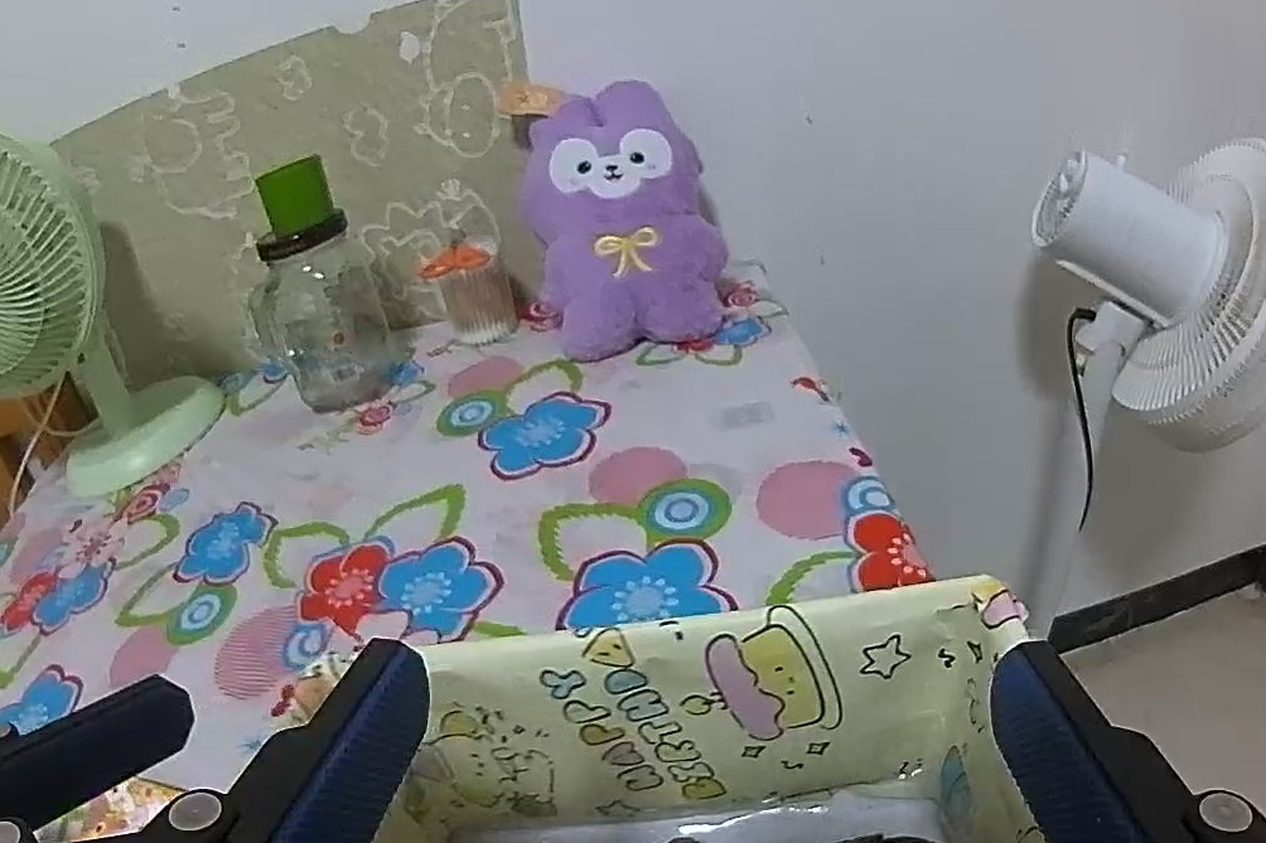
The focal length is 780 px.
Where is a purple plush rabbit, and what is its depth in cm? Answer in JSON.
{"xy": [612, 175], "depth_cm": 53.5}
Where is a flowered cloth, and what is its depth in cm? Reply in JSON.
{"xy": [513, 488], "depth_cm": 42.9}
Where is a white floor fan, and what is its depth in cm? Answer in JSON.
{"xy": [1221, 271], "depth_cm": 52.2}
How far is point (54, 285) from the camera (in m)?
0.395
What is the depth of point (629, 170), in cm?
53.7
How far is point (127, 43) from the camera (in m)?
0.478
